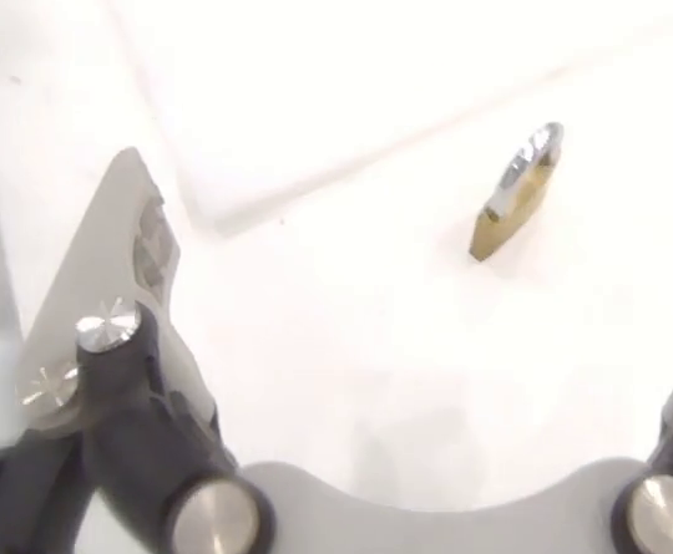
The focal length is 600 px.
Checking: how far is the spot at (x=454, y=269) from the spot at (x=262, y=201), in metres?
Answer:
0.083 metres
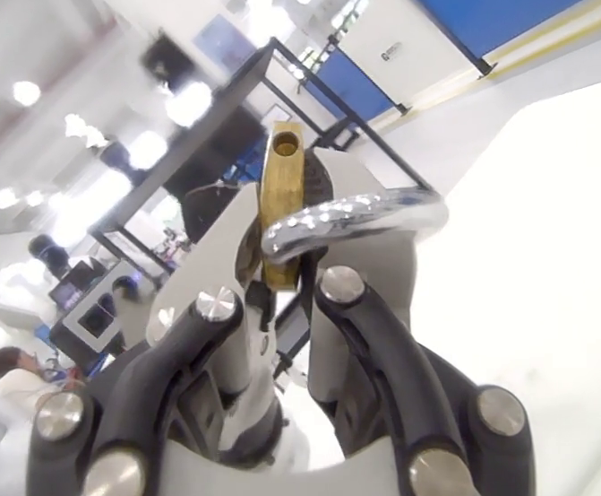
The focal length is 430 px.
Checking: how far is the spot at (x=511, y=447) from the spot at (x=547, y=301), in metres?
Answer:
0.339 metres
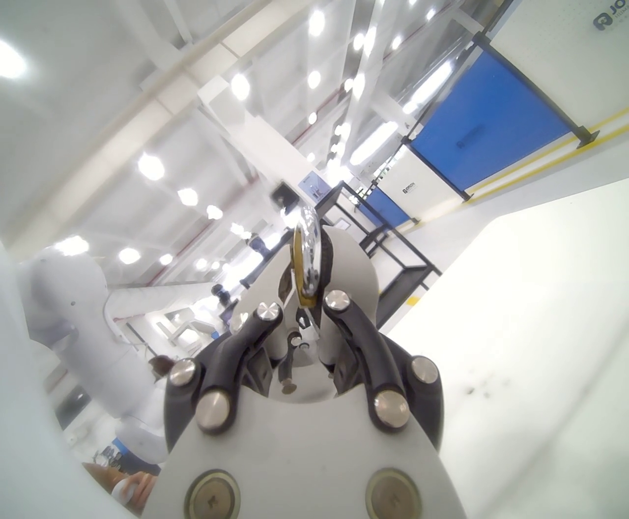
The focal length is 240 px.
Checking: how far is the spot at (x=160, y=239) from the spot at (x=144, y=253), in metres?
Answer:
0.342 metres
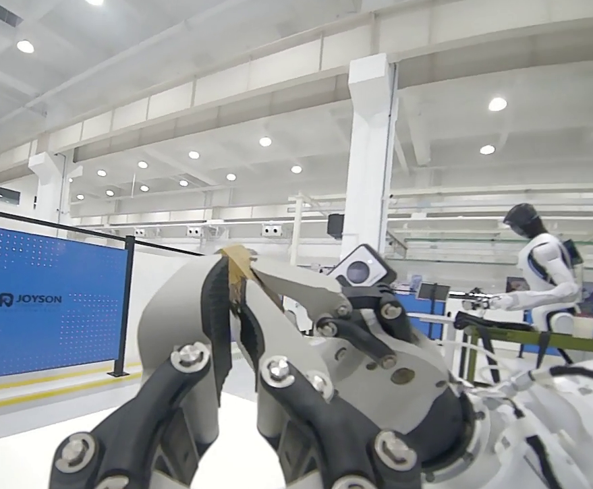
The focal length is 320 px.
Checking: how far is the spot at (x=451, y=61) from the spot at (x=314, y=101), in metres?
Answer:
1.600 metres
